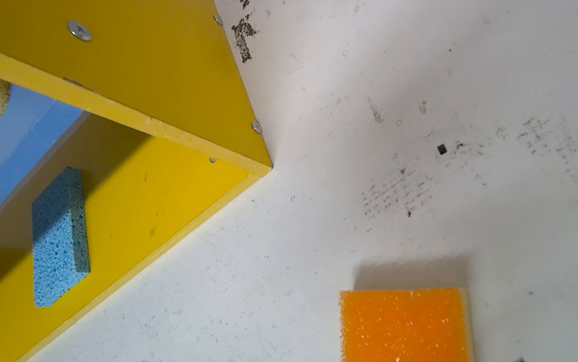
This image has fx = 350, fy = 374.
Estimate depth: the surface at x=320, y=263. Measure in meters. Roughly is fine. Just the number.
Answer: 0.24
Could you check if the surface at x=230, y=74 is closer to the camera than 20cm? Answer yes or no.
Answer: No
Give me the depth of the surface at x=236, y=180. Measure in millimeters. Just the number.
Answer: 285
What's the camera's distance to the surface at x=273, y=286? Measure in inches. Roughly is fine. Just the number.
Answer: 10
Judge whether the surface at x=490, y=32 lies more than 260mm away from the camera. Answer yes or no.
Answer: No
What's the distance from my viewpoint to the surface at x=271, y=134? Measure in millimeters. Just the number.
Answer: 289
